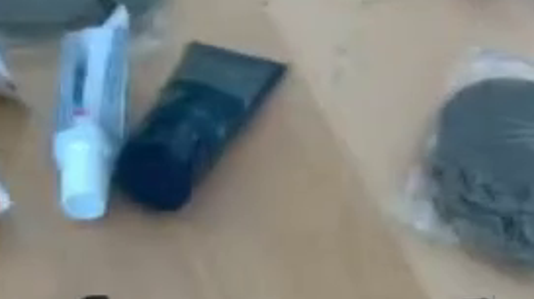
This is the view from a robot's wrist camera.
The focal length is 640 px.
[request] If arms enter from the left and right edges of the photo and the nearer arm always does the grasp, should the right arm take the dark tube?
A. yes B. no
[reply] B
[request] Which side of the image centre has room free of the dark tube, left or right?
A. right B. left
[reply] A
